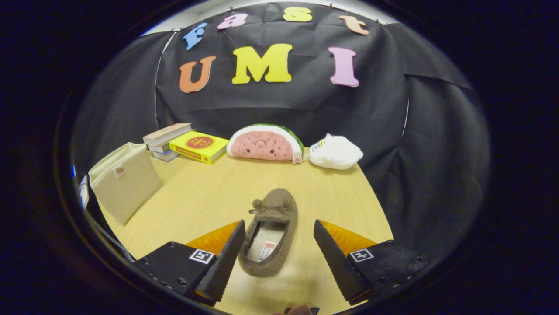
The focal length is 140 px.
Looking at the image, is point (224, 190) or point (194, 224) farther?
point (224, 190)

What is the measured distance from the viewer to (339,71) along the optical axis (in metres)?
0.570

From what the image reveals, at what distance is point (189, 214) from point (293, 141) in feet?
1.376

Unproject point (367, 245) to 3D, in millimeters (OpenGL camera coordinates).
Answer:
(67, -79, -76)

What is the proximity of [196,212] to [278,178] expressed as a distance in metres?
0.263

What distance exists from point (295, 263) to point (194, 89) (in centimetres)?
112.5

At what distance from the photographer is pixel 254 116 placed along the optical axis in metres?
0.769

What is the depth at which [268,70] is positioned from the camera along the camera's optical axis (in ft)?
2.063

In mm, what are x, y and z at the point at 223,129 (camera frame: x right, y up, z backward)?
(-385, 220, -830)

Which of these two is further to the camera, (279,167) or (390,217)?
(390,217)

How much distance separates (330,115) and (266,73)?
45.2 cm

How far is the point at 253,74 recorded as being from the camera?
64.7 centimetres

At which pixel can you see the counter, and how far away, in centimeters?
(205, 197), 32.6 centimeters

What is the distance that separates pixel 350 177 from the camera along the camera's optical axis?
428mm

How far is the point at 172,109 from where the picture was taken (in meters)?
0.788

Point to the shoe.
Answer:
[270, 232]

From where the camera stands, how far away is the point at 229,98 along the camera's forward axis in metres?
0.731

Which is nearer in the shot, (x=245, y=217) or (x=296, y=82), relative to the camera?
(x=245, y=217)

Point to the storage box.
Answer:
(124,183)

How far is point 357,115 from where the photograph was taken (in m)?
0.682
